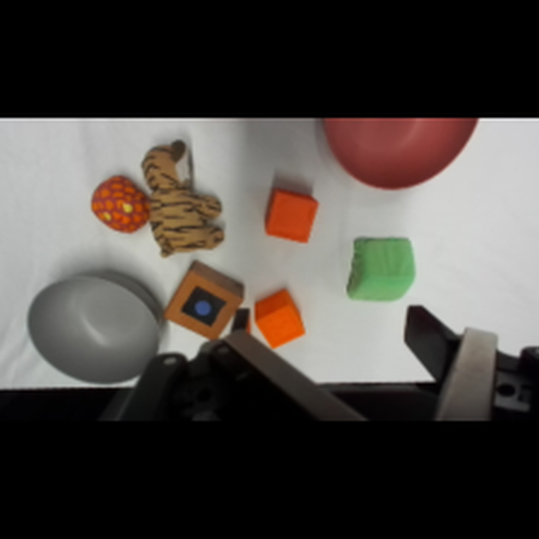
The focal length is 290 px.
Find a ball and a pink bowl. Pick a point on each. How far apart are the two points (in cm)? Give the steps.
Ball: at (119, 203), depth ≈ 34.7 cm
Pink bowl: at (398, 150), depth ≈ 38.1 cm
Gap in the image plane ≈ 35.7 cm
Depth gap = 38.1 − 34.7 = 3.4 cm
Straight-line distance = √(gap in the image plane² + depth gap²) = √(35.7² + 3.4²) = 35.9 cm
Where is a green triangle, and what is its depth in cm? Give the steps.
Location: (383, 268)
Edge pixels: (352, 269), (415, 269)
Apparent span = 415 − 352 = 63 px
Physical span ≈ 8.5 cm
Distance from the camera = focal length × physical span ÷ apparent span = 290 × 8.5 ÷ 63 = 39.1 cm
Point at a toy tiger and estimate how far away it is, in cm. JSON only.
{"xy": [181, 210], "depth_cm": 34.5}
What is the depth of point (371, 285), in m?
0.410
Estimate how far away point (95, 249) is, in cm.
42.0
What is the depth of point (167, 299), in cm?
45.7
